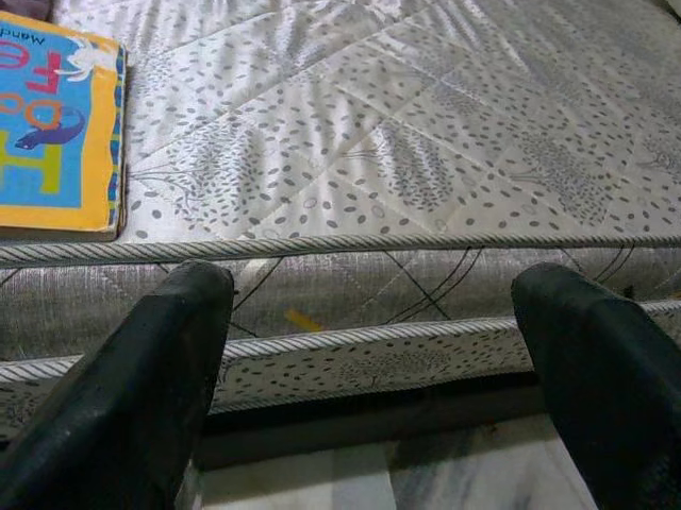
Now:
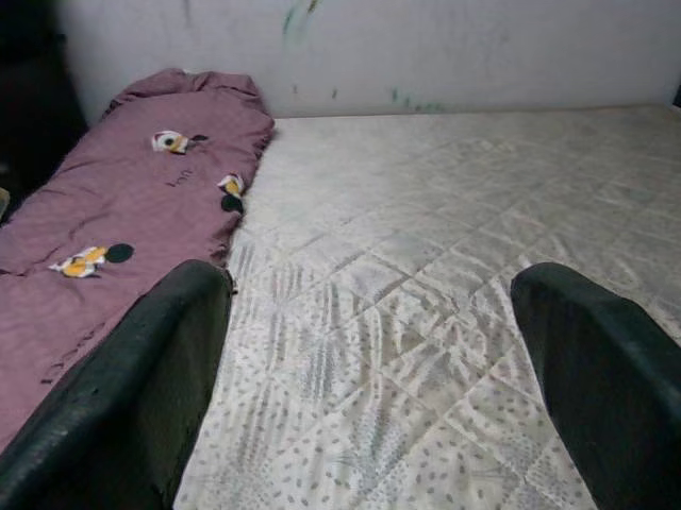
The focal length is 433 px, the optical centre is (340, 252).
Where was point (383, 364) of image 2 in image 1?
[294, 0]
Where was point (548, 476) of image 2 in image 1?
[458, 81]
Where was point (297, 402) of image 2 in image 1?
[197, 12]
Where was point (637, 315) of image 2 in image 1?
on the gripper
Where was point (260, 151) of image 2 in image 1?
out of view
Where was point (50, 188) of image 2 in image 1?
out of view
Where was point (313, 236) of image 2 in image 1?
out of view
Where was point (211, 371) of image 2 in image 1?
on the gripper
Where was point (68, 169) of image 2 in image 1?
out of view
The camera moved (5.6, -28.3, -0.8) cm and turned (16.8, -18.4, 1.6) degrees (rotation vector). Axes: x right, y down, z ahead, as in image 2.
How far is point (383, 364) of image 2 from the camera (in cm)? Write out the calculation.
Same point in image 1: (294, 0)
Lens distortion: small
Without the rotation = (294, 0) rotated by (-16.8, 18.4, -1.6) degrees = (428, 147)
Disparity in y = 147 - 364 = -217 px
Pixels from centre = 147 - 252 = -105 px
Depth = (focal length · move down - pixels from centre · move ahead) / disparity = (433 · (-28.3) - (-105) · (-0.8)) / (-217) = (-12253.9 - 84) / (-217) = -12337.9 / (-217) = 56.9 cm
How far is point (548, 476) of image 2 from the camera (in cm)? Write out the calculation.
Same point in image 1: (458, 81)
Lens distortion: small
Without the rotation = (458, 81) rotated by (-16.8, 18.4, -1.6) degrees = (609, 197)
Disparity in y = 197 - 476 = -279 px
Pixels from centre = 197 - 252 = -55 px
Depth = (focal length · move down - pixels from centre · move ahead) / disparity = (433 · (-28.3) - (-55) · (-0.8)) / (-279) = (-12253.9 - 44) / (-279) = -12297.9 / (-279) = 44.1 cm
